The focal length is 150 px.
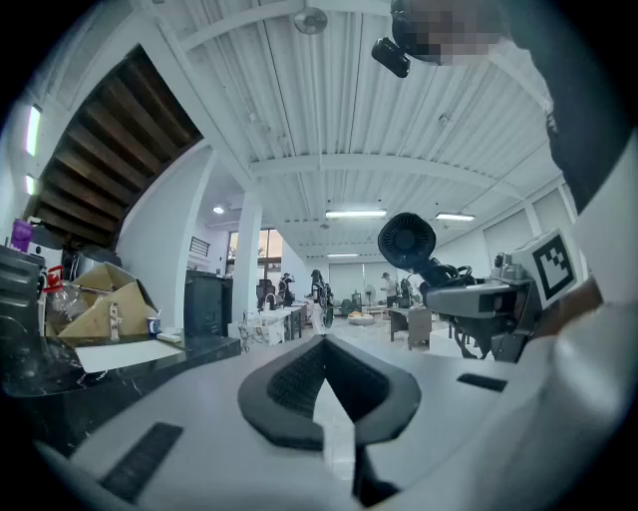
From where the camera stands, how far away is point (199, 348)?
0.523 m

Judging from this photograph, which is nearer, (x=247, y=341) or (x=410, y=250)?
(x=410, y=250)

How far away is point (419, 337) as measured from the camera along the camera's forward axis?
229.7 centimetres

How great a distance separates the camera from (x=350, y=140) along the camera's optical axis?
158.1 centimetres

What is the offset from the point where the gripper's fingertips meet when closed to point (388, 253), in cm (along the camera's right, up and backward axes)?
(7.9, 5.9, -7.2)

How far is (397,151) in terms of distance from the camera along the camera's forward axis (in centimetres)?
169.2

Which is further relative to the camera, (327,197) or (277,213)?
(277,213)

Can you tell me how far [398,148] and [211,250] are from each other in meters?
5.808

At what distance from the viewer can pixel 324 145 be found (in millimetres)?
1662

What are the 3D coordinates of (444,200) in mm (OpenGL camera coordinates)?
(2747, 1276, -2660)

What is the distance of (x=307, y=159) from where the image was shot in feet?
5.926

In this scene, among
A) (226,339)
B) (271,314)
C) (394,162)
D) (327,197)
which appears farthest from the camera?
(327,197)

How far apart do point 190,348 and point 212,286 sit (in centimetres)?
112.9

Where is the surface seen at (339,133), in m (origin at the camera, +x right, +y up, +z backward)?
(0.230, 1.488, -1.490)

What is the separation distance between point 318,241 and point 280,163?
2.621 meters

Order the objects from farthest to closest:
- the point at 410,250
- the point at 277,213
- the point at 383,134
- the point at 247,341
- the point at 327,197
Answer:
the point at 277,213 → the point at 327,197 → the point at 383,134 → the point at 247,341 → the point at 410,250

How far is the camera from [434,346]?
1.313m

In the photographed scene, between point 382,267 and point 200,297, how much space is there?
175.31 inches

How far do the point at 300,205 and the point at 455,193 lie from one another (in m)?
3.307

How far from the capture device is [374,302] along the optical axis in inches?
167.67

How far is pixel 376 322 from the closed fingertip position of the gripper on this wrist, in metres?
5.211

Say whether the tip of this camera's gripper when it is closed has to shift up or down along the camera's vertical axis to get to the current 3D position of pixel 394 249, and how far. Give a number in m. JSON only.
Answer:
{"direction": "up", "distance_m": 0.064}

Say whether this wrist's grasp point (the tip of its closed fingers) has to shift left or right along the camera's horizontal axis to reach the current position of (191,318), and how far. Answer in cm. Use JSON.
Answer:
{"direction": "left", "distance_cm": 125.2}

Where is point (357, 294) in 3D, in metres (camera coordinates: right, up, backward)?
(1.123, -1.131, -4.395)

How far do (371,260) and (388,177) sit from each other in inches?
109.43

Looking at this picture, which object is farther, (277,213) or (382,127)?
(277,213)

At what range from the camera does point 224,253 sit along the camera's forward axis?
15.401 feet
